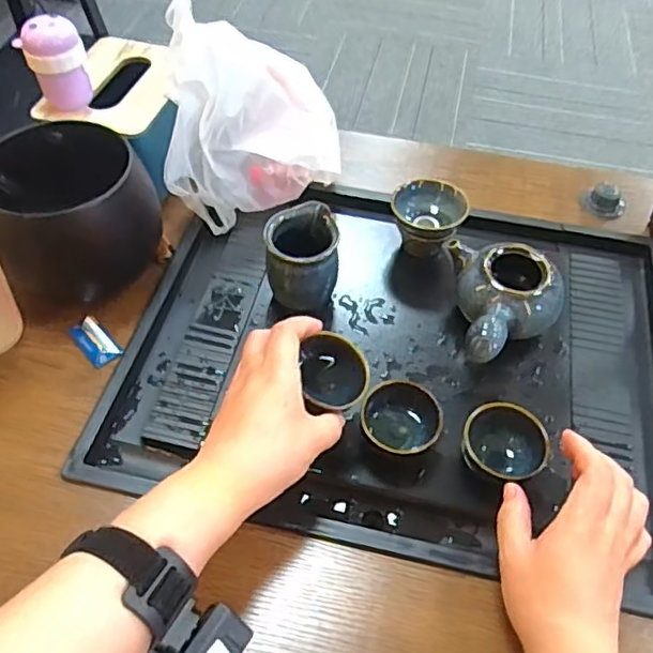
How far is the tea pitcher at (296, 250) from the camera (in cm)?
56.8
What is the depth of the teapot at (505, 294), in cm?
55.8
